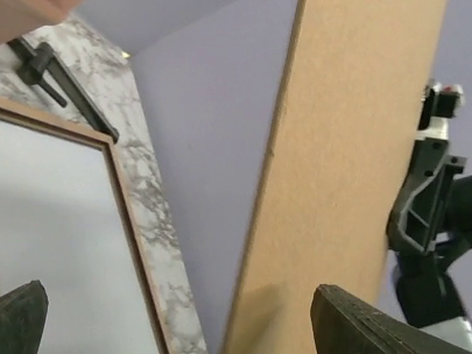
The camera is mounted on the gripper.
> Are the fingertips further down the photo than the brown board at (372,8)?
yes
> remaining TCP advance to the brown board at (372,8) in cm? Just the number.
11
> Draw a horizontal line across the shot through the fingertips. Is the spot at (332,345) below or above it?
below
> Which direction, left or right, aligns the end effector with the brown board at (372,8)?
right
